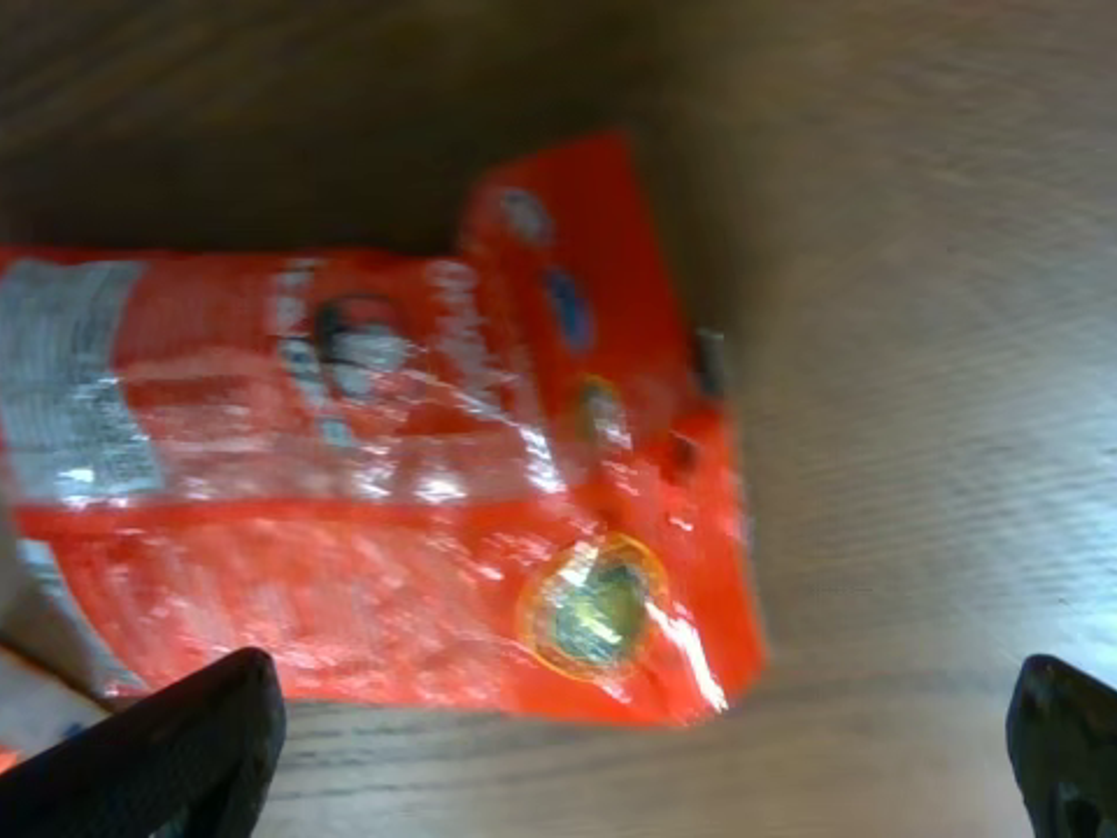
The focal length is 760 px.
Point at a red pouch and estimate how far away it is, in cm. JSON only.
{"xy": [361, 457], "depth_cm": 12.1}
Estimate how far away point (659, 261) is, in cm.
13.7
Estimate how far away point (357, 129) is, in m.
0.140
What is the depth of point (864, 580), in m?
0.158
